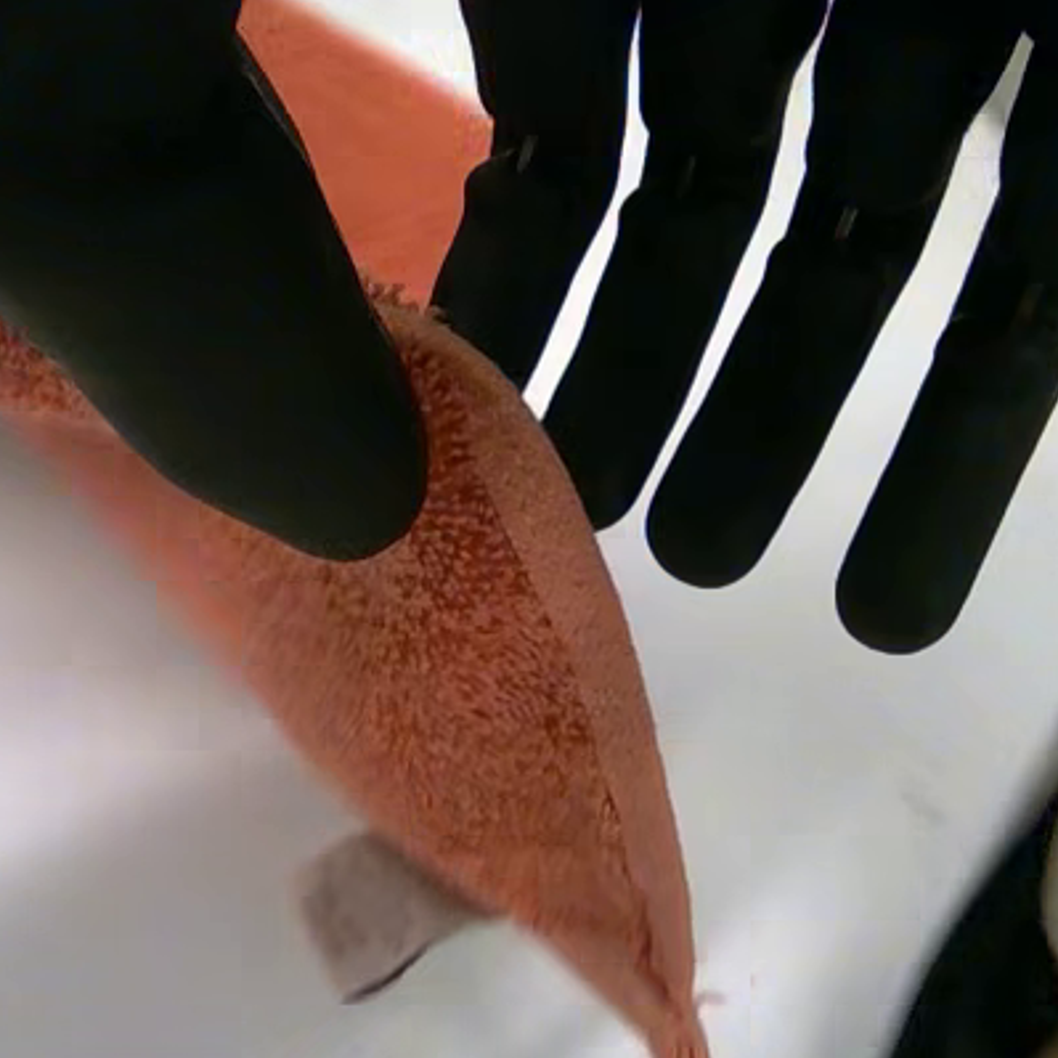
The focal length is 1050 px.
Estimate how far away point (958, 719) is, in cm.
38.3
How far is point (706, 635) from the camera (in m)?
0.343
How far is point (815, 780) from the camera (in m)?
0.341
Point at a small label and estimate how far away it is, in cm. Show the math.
Location: (375, 916)
Opposite edges: (344, 838), (421, 959)
Size in the image = √((421 − 344)² + (959 − 838)²) = 143 px
Actual size ≈ 3.7 cm
Distance = focal length × actual size ÷ size in the image = 1050 × 3.7 ÷ 143 = 27.2 cm
